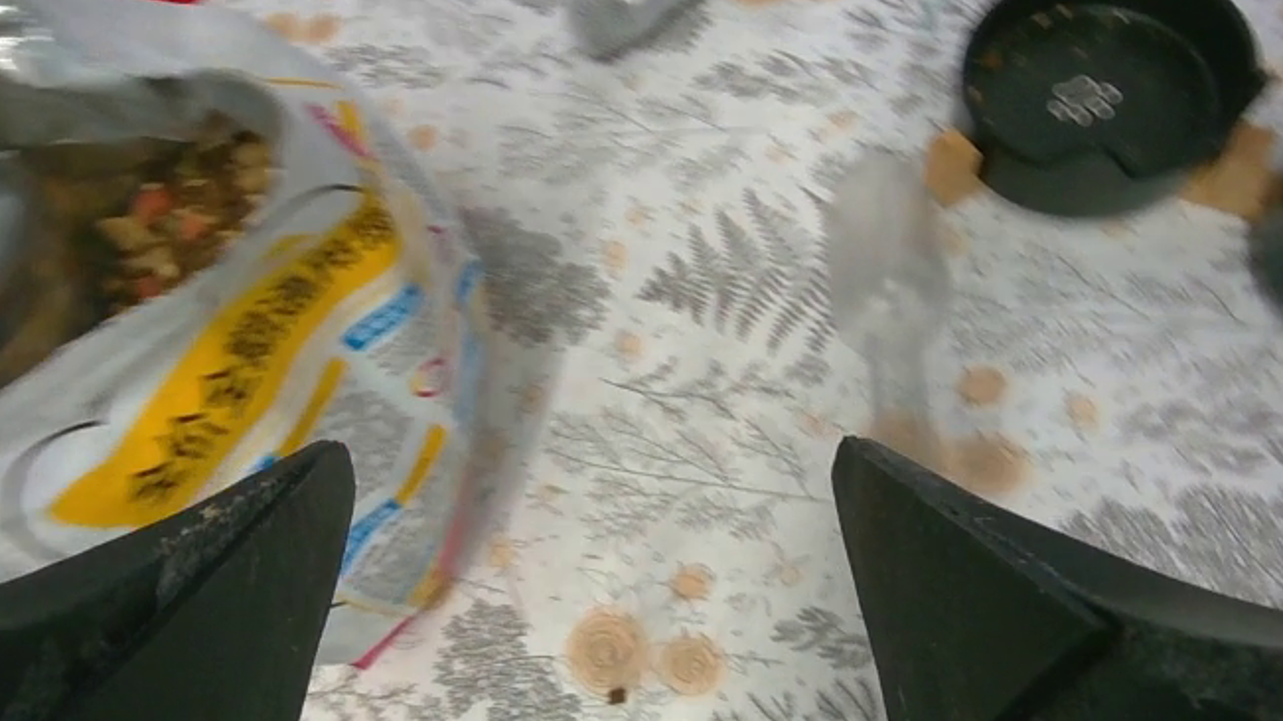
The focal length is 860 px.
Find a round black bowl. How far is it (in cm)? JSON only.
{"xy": [1114, 78], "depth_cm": 42.9}
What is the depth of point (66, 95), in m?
0.288
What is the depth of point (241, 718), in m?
0.105
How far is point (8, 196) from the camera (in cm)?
34.1
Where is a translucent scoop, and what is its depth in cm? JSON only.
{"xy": [887, 265], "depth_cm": 45.3}
